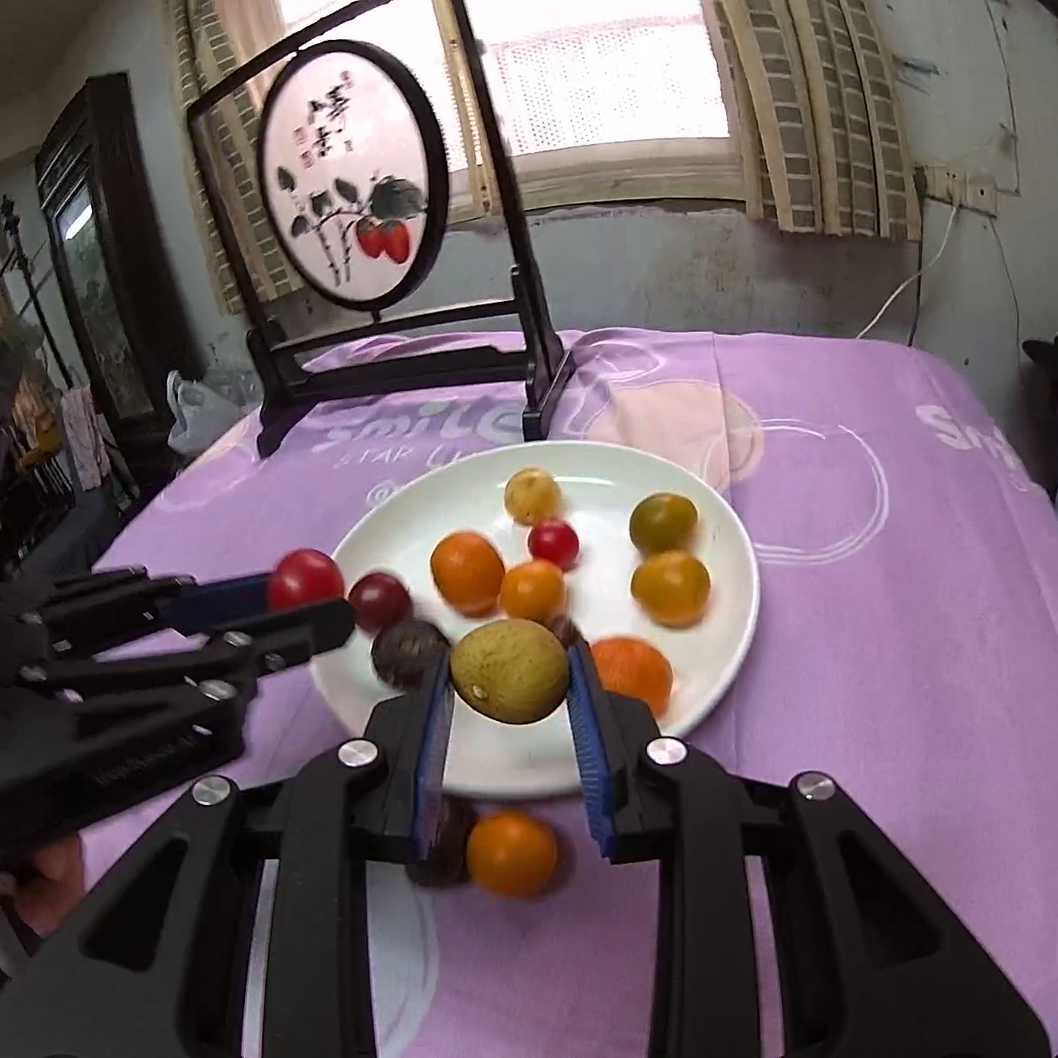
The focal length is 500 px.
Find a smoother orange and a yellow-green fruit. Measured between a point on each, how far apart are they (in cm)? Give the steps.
Smoother orange: at (468, 567), depth ≈ 26.9 cm
Yellow-green fruit: at (509, 670), depth ≈ 11.0 cm
Difference in the image plane ≈ 2.6 cm
Depth difference = 26.9 - 11.0 = 15.9 cm
Straight-line distance = √(difference in the image plane² + depth difference²) = √(2.6² + 15.9²) = 16.1 cm
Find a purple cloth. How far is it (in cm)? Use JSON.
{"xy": [933, 655], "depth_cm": 18.7}
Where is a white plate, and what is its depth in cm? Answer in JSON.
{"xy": [500, 762], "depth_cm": 21.5}
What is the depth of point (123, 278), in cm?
100.4
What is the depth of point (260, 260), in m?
0.98
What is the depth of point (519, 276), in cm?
38.8
